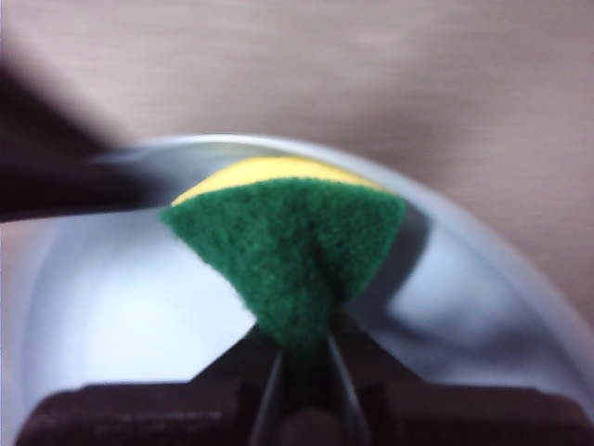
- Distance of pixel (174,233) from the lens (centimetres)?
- Close to 10.2 cm.
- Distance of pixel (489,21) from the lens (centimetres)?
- Close to 35.5 cm.
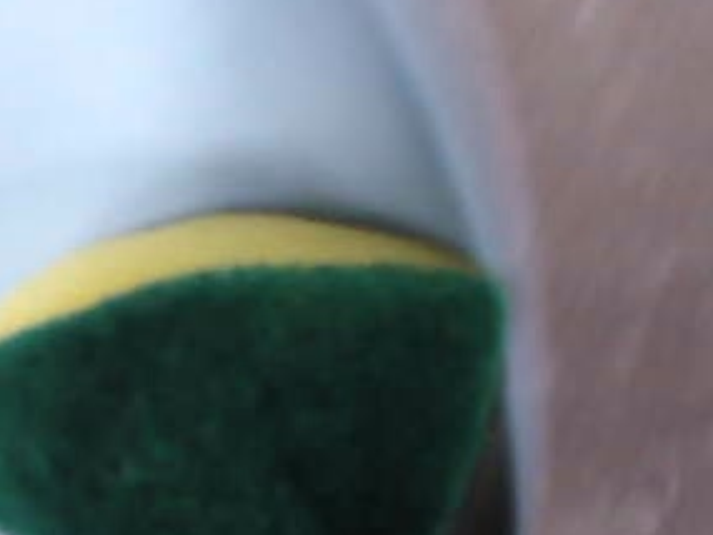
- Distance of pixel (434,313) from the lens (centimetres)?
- Close to 11.1 cm.
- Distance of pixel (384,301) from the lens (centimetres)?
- Close to 10.9 cm.
